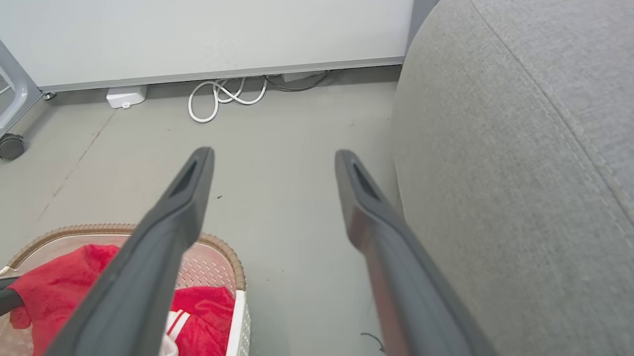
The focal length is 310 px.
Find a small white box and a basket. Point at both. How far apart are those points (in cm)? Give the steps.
Small white box: at (123, 96), depth: about 79.9 cm
Basket: at (1, 348), depth: about 32.7 cm
Difference in the image plane: about 36.7 cm
Depth difference = 79.9 - 32.7 = 47.2 cm
Straight-line distance = sqrt(difference in the image plane^2 + depth difference^2) = sqrt(36.7^2 + 47.2^2) = 59.8 cm
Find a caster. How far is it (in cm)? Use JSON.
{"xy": [9, 148], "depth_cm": 71.0}
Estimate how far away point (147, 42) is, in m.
0.68
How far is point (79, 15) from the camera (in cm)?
63.9
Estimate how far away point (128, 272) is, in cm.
6.3
